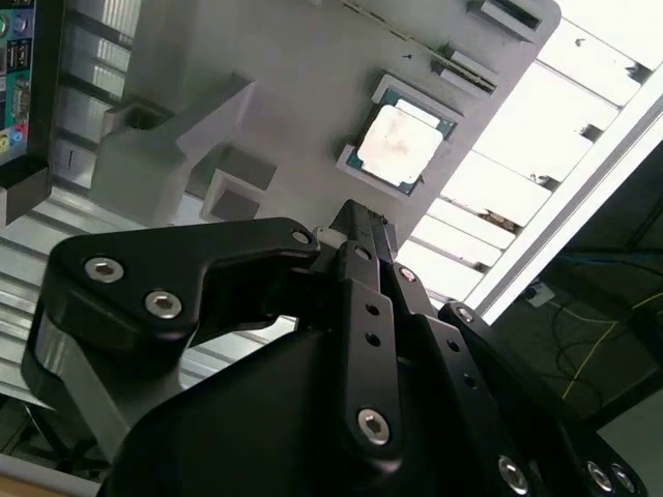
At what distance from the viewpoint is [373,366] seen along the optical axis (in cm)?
7.7

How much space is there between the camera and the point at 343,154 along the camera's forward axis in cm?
26.3

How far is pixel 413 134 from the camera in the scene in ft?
0.821

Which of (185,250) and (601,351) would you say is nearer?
(185,250)

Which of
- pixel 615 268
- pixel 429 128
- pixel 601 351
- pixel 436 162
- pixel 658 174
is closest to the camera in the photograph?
pixel 429 128

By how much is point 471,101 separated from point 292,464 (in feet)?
0.802

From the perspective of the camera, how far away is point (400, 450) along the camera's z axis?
0.063 m

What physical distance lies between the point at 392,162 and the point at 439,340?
18.2 centimetres

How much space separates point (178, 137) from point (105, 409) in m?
0.115

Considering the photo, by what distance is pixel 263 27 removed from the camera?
0.239 meters

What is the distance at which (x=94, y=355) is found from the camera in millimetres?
70

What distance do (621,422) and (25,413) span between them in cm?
247.8

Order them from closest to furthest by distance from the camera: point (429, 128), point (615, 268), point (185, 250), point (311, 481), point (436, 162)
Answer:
point (311, 481), point (185, 250), point (429, 128), point (436, 162), point (615, 268)

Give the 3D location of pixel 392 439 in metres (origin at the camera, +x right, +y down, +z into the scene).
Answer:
(0.010, 0.030, 0.063)

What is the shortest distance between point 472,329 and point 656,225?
1314 millimetres

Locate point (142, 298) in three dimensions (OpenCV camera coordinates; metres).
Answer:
(-0.033, 0.009, 0.071)

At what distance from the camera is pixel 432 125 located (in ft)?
0.817

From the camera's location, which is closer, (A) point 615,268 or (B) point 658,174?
(B) point 658,174

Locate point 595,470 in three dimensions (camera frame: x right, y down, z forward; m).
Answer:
(0.052, 0.044, 0.079)

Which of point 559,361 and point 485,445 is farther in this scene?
point 559,361

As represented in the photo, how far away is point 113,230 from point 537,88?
0.323 metres

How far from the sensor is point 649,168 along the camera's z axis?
1040 mm

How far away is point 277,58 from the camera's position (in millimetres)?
247
